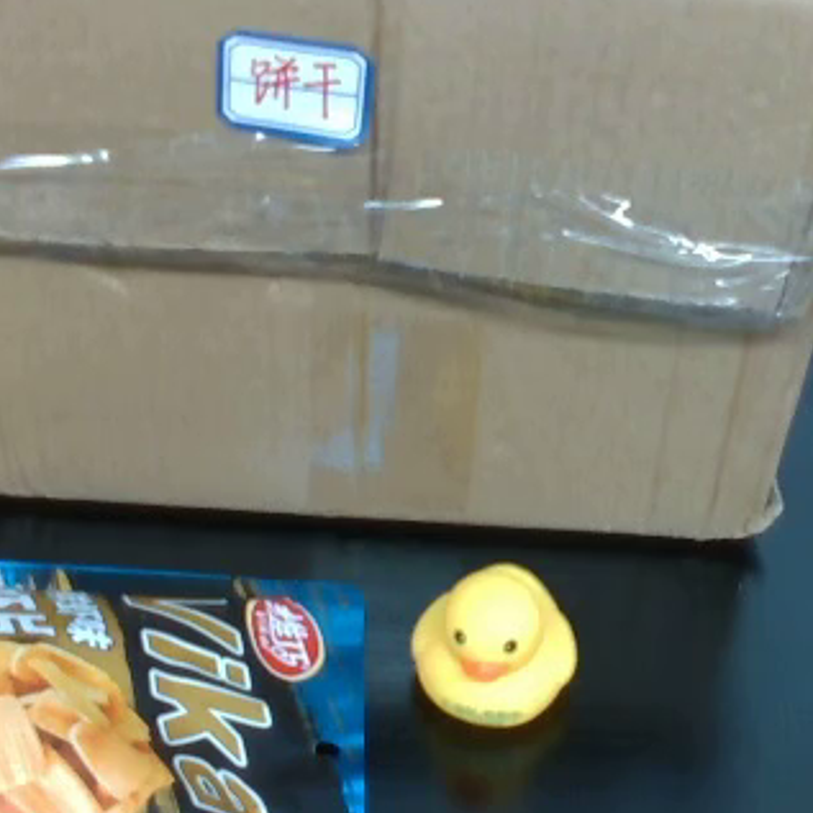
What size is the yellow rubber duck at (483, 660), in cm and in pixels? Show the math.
True size ≈ 4.5 cm
Endpoints: (433, 702), (554, 602)
Apparent size = √((554 - 433)² + (702 - 602)²) = 157 px
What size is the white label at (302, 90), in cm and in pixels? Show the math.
True size ≈ 3.7 cm
Endpoints: (221, 78), (368, 101)
Apparent size = √((368 - 221)² + (101 - 78)²) = 149 px
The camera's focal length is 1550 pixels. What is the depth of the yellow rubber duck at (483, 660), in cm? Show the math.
Depth = focal length · true size / apparent size = 1550 · 4.5 / 157 = 44.4 cm
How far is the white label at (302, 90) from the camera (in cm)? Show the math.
Depth = focal length · true size / apparent size = 1550 · 3.7 / 149 = 38.5 cm
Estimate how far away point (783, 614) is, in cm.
49.4
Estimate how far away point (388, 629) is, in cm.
47.5
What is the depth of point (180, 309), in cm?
44.8
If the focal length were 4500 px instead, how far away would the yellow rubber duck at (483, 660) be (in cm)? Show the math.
Depth = focal length · true size / apparent size = 4500 · 4.5 / 157 = 129.0 cm
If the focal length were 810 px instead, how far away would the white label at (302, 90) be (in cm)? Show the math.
Depth = focal length · true size / apparent size = 810 · 3.7 / 149 = 20.1 cm
